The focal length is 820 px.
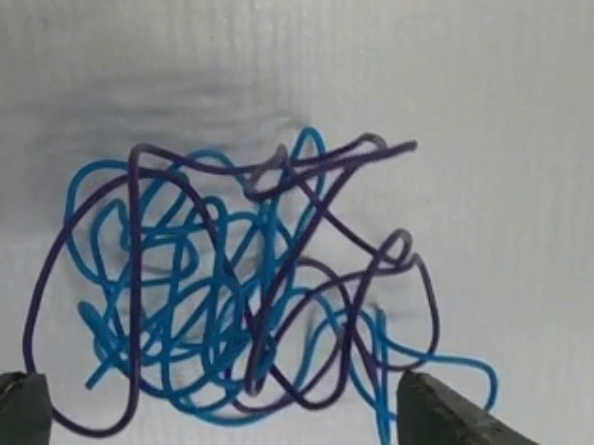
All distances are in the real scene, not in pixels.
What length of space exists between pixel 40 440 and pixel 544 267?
0.546 ft

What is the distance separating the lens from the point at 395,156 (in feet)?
0.721

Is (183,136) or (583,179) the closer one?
(183,136)

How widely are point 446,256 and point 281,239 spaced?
0.052m

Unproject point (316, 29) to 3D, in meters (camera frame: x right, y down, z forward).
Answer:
(0.004, -0.046, 0.201)

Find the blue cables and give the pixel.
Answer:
(239, 291)

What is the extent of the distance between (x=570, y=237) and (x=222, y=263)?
108 mm

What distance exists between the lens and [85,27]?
0.598 ft

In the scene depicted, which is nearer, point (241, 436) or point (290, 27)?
point (290, 27)

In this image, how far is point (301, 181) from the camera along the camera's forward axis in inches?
8.40

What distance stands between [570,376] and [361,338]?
0.080 metres

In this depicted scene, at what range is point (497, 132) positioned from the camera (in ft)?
0.748

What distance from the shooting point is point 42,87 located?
0.183m

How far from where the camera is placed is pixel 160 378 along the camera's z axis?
8.62 inches

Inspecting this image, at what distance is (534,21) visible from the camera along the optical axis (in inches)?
8.65

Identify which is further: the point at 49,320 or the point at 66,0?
the point at 49,320

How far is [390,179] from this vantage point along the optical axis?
0.222 metres

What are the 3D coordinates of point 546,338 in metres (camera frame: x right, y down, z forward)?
(0.078, 0.037, 0.261)
